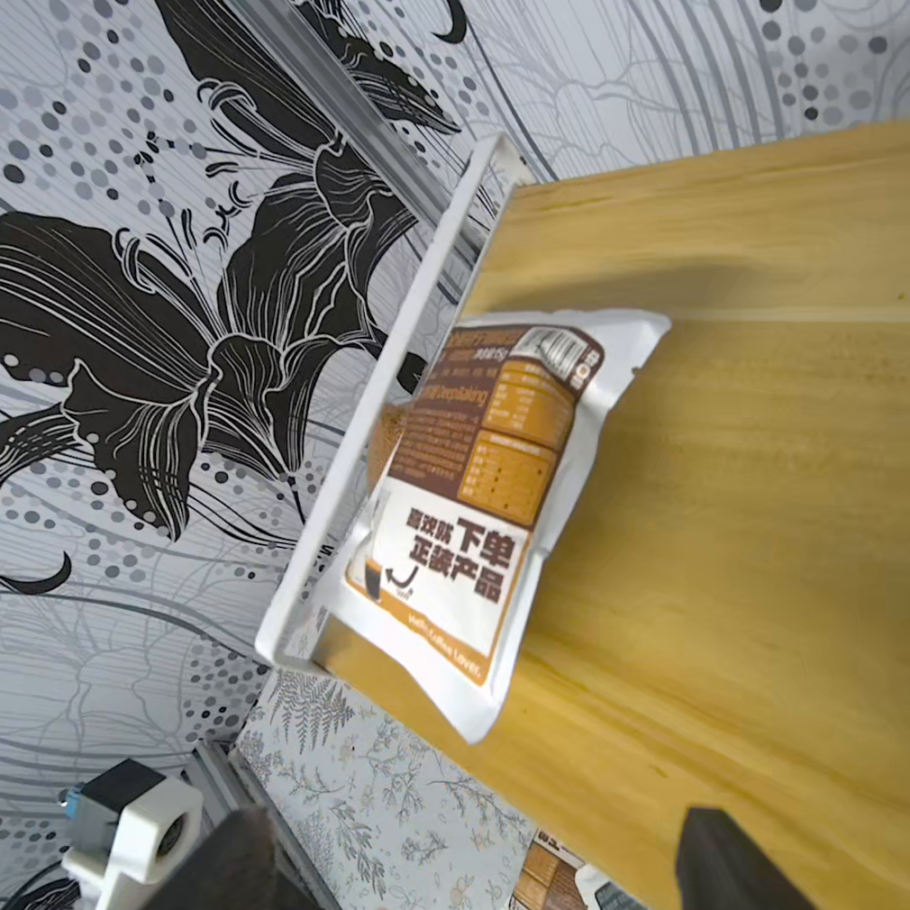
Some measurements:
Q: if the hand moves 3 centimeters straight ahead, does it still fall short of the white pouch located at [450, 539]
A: yes
